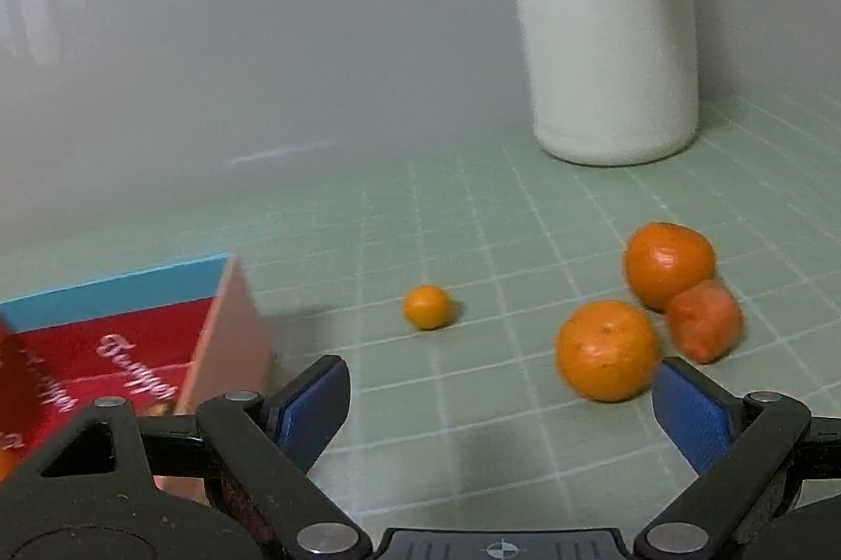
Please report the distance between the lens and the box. About 26.8 cm.
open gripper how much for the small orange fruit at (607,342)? About 4.0 cm across.
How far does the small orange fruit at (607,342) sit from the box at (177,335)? It's about 21.2 cm.
